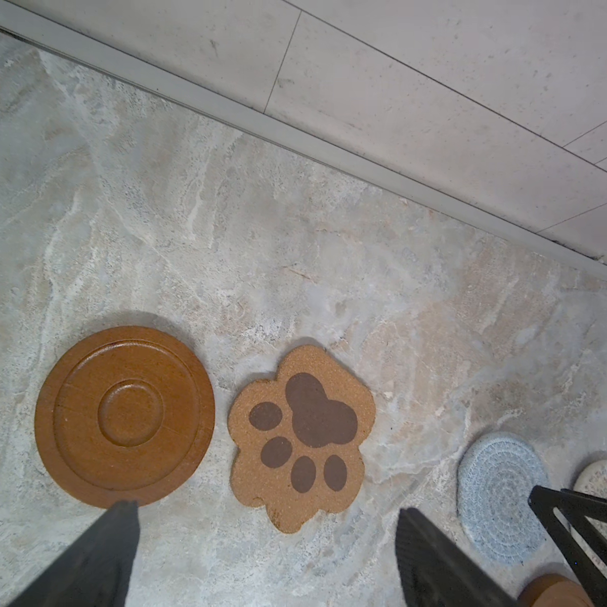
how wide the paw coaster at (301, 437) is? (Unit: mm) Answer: 119mm
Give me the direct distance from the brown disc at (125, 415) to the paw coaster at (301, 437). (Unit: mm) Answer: 126mm
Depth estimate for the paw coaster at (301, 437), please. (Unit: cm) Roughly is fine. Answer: 26cm
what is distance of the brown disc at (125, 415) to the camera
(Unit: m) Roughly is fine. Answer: 0.22m
